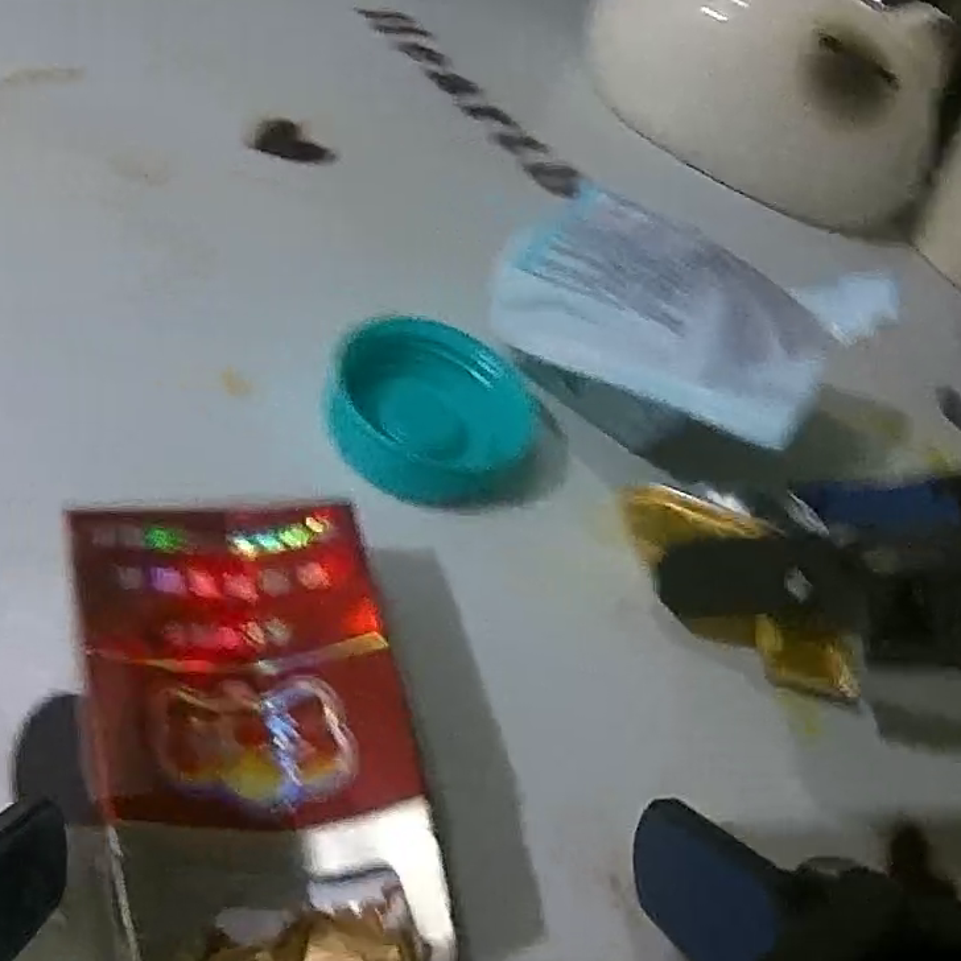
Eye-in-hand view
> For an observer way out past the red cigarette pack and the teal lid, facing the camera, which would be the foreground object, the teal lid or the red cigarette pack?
the teal lid
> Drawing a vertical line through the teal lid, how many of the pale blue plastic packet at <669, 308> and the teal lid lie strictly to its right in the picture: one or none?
one
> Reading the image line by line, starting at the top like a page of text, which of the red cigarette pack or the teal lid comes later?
the red cigarette pack
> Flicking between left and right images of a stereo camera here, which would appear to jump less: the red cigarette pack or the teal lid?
the teal lid
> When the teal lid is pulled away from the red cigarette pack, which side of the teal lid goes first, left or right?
right
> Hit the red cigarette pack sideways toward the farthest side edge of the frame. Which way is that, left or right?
right
